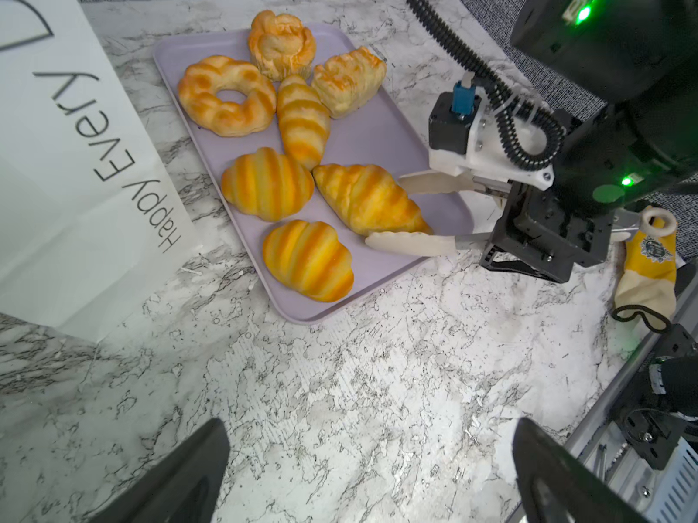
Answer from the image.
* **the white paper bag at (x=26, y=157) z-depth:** 5 in
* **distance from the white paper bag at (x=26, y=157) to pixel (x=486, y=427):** 14 in
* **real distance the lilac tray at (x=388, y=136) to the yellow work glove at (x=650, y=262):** 16 in
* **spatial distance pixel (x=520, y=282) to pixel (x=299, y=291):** 11 in
